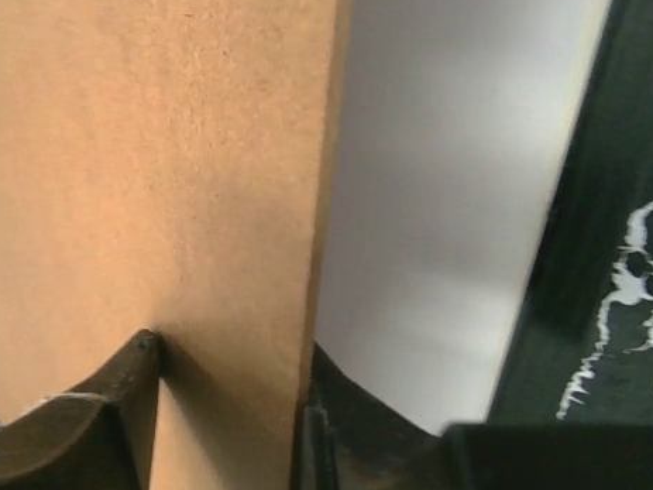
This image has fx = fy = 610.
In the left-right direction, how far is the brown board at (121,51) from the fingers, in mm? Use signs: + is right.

-19

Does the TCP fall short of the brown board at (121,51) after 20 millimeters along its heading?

Yes.

